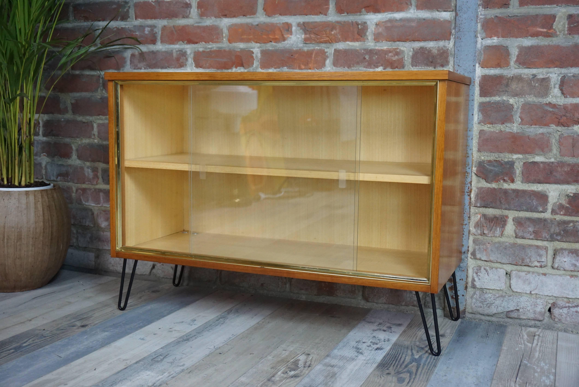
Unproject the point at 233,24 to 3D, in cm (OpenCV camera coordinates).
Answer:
(-21, -62, 207)

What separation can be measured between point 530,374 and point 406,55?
1.03m

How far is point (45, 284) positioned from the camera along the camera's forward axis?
225 centimetres

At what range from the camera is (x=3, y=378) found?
144cm

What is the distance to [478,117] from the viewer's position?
1.81 metres

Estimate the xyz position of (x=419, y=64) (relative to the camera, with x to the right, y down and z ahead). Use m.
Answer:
(0.43, -0.42, 1.86)

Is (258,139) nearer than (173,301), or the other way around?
(258,139)

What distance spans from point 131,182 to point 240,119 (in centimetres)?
47

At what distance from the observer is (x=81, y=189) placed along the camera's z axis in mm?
2410

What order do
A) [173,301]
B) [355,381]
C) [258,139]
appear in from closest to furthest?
[355,381]
[258,139]
[173,301]

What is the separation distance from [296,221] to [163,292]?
0.74 meters

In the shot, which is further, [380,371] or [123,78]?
[123,78]

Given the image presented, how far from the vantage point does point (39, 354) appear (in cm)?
160

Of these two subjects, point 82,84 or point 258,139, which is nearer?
point 258,139

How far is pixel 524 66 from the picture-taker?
5.71ft

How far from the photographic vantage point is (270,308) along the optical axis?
6.59ft

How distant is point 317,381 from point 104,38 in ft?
5.24

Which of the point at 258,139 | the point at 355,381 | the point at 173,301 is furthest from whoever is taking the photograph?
the point at 173,301

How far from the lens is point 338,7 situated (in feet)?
6.31

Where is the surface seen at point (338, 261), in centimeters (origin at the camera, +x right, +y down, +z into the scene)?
(15, 20, 169)

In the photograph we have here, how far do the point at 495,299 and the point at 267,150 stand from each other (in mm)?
904

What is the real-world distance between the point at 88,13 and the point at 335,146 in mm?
1298

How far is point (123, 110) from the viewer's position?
186cm
